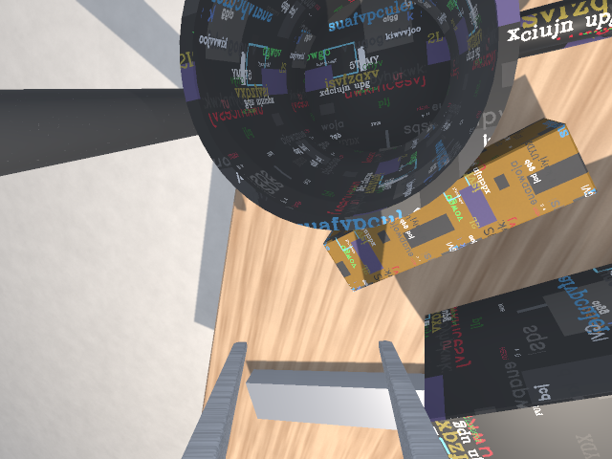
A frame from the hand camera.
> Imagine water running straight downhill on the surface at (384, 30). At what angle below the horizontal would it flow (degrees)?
0 deg
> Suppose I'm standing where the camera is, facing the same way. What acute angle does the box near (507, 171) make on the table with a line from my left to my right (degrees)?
33 deg
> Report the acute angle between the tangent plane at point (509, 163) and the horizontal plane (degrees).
0 deg
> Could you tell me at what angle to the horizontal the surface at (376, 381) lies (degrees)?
90 deg
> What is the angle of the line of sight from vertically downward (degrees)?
27 deg
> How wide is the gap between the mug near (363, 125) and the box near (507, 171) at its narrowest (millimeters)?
15 millimeters
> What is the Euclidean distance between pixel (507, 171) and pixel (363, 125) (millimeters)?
71 millimeters
